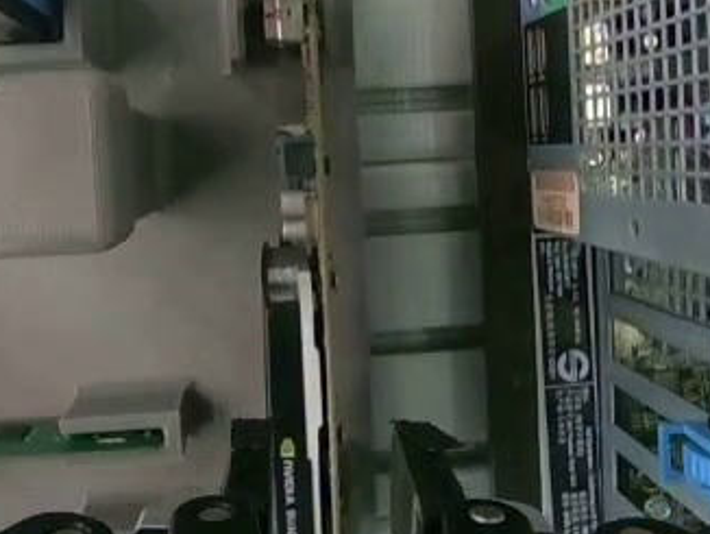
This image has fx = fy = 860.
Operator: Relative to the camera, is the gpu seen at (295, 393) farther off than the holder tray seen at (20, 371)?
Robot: No.
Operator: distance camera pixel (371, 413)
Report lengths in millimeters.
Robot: About 292 mm.
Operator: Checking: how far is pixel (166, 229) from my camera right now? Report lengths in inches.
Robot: About 10.7 in.
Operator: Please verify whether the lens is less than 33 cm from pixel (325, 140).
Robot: Yes.
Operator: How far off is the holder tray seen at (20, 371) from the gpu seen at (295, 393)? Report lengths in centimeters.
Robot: About 11.4 cm.
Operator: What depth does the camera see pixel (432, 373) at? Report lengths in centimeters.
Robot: About 29.2 cm.
